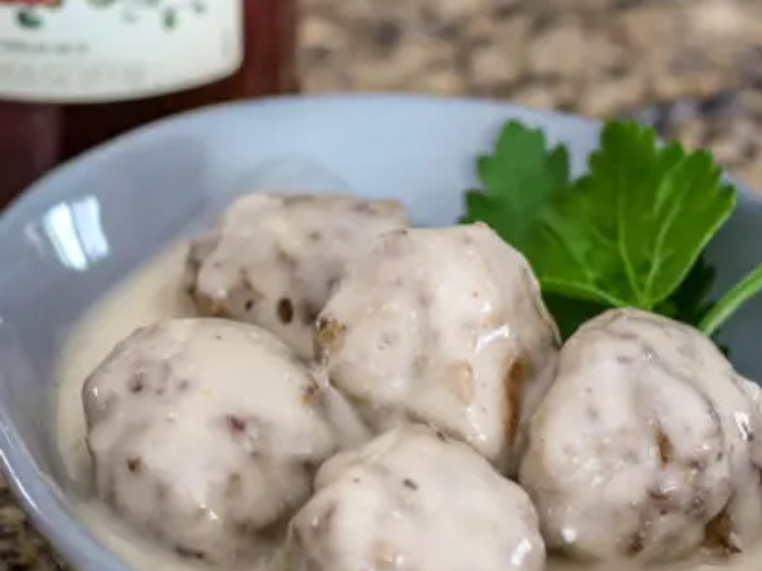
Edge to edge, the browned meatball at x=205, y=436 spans 4 cm.
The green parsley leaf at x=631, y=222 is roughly 4 cm across.
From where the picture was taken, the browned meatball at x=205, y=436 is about 51 cm away.
